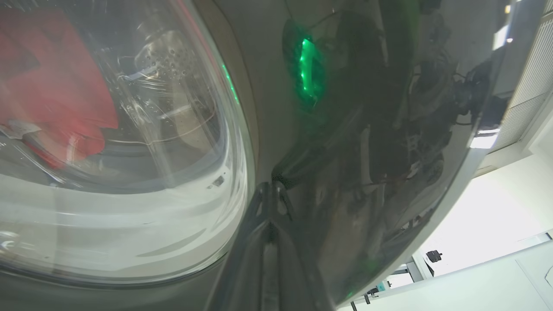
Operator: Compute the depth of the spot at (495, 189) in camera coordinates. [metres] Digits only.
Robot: 1.65
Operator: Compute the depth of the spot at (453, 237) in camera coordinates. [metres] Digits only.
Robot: 1.58
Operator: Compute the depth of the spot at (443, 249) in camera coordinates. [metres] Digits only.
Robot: 1.57
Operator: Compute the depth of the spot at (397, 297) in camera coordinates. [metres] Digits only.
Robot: 1.06
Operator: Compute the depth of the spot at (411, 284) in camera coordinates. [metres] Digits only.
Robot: 1.06
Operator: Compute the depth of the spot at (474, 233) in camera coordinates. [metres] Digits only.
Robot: 1.53
